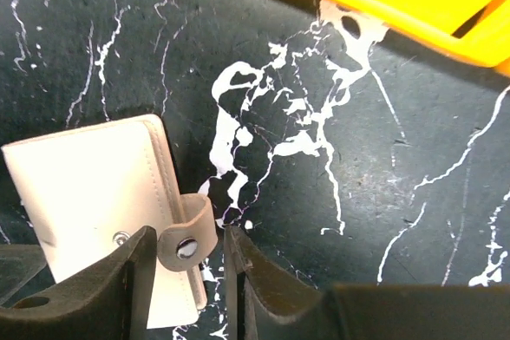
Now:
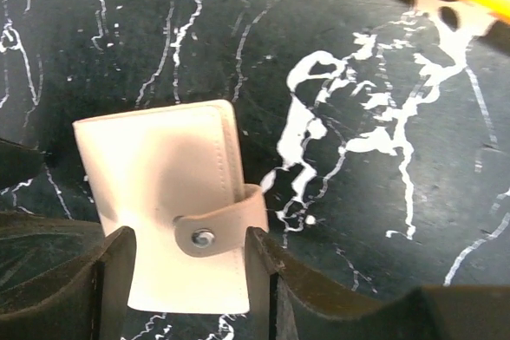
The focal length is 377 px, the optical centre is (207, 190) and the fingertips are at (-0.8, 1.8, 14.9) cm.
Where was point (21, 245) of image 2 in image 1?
out of view
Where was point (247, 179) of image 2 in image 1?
[183, 191]
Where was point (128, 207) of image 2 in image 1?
[67, 229]
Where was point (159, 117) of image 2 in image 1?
[90, 135]
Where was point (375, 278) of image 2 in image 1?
[315, 275]
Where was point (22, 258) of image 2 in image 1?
out of view
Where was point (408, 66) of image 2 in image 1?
[321, 72]
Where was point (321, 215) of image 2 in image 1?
[258, 219]
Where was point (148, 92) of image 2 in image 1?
[77, 111]
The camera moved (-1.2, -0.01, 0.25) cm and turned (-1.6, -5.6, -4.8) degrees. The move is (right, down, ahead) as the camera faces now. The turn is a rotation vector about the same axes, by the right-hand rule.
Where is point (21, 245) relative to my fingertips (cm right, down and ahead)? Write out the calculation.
Same point in image 1: out of view, so can't triangulate
Depth ≈ 13.7 cm
Right of the camera = (x − centre x) × depth / focal length = (21 − 207) × 13.7 / 377 = -6.8 cm
Down from the camera = (y − centre y) × depth / focal length = (245 − 190) × 13.7 / 377 = 2.0 cm
Offset = (right, down, depth) − fingertips = (-6.8, 2.0, 13.7) − (-0.8, 1.8, 14.9) = (-6.0, 0.2, -1.2) cm
Would closing now pinch that exact spot? no
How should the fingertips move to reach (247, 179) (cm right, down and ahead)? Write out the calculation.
Same point in image 1: (183, 191)
Lens distortion: small
With the camera's turn undone = (183, 191) rotated by (1.6, 5.6, 4.8) degrees = (220, 180)
Shift in x = 220 − 247 = -27 px
Pixels from centre = 220 − 207 = 13 px
Depth = (focal length × move right − pixels from centre × move ahead) / shift = (377 × (-1.2) − 13 × 0.25) / (-27) = (-452.4 − 3.25) / (-27) = -455.65 / (-27) = 16.9 cm
Right of the camera = (x − centre x) × depth / focal length = (247 − 207) × 16.9 / 377 = 1.8 cm
Down from the camera = (y − centre y) × depth / focal length = (179 − 190) × 16.9 / 377 = -0.5 cm
Offset = (right, down, depth) − fingertips = (1.8, -0.5, 16.9) − (-0.8, 1.8, 14.9) = (2.6, -2.3, 2.0) cm
Would closing now pinch that exact spot? no
